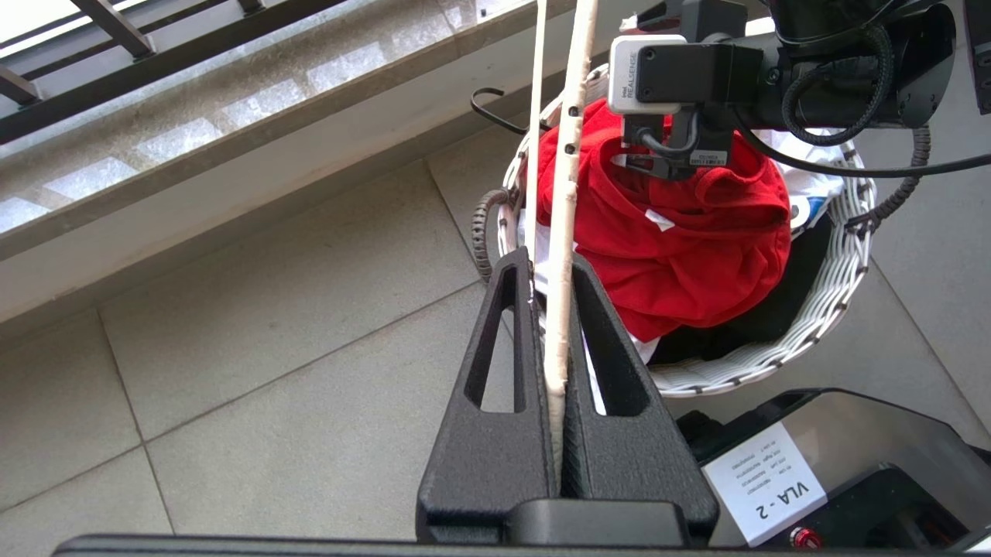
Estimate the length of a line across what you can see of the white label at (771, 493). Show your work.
Physical span ~ 9.7 cm
Edge pixels: (741, 444), (790, 524)
Span in pixels = sqrt((790 - 741)**2 + (524 - 444)**2) = 94 px
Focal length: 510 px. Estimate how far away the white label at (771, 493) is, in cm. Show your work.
Distance = focal length * physical span / span in pixels = 510 * 9.7 / 94 = 52.6 cm
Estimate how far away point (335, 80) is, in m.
0.62
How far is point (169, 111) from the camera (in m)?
0.60
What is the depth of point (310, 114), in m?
0.63
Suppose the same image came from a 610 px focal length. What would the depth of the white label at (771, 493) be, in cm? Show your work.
Distance = focal length * physical span / span in pixels = 610 * 9.7 / 94 = 62.9 cm
